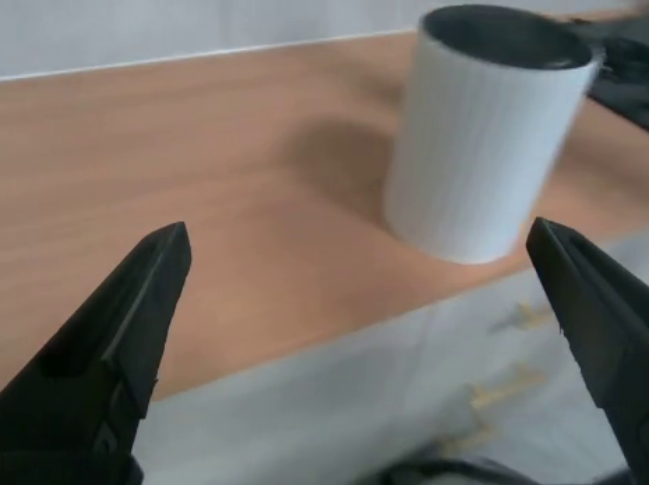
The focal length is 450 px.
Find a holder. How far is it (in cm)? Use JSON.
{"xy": [483, 154], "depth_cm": 36.0}
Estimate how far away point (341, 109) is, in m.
0.631
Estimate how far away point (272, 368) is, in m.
0.392
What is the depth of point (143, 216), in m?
0.446
